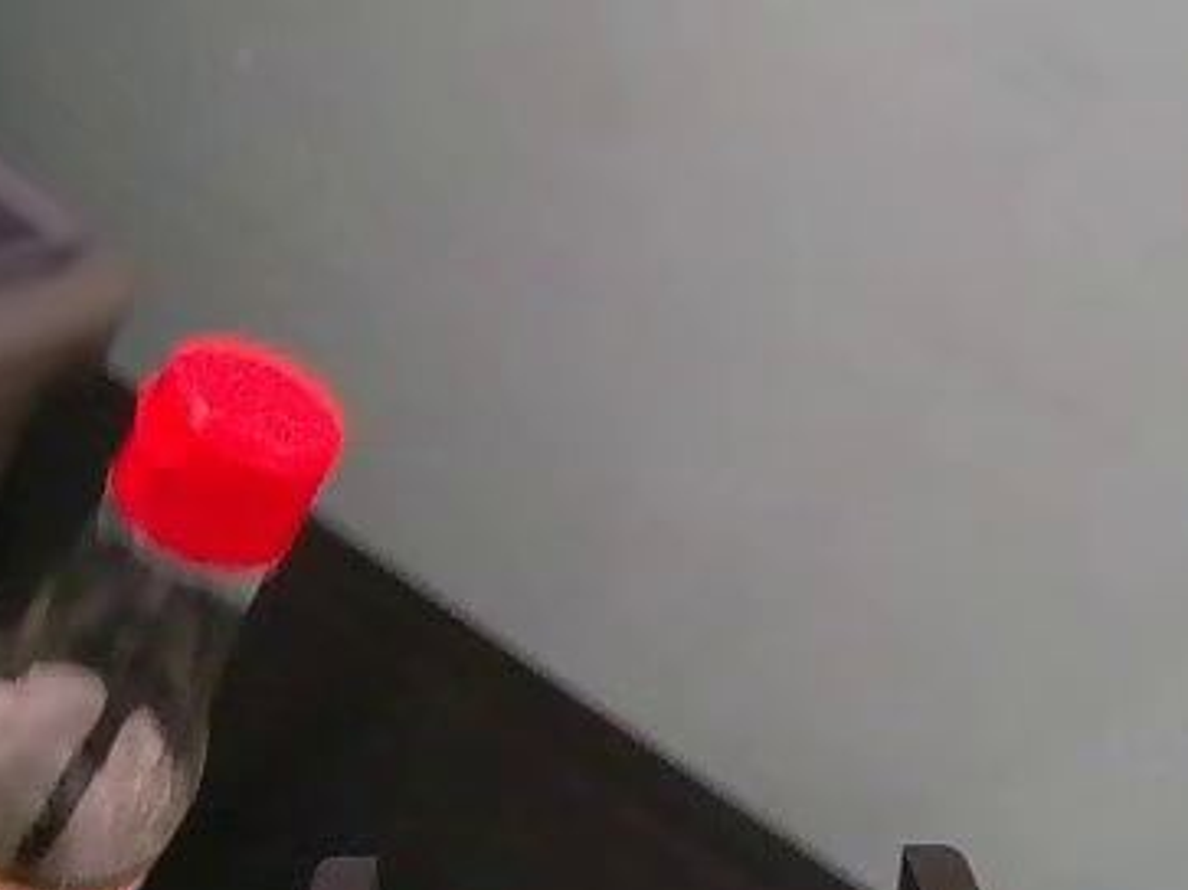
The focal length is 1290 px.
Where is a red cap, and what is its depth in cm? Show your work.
Position in the image: (230, 456)
Edges: (171, 554), (276, 354)
Apparent span = √((276 - 171)² + (554 - 354)²) = 226 px
Physical span ≈ 3.5 cm
Distance from the camera = focal length × physical span / apparent span = 1290 × 3.5 / 226 = 20.0 cm
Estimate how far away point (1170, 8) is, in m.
0.638
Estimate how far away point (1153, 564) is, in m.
0.731
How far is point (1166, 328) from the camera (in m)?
0.688
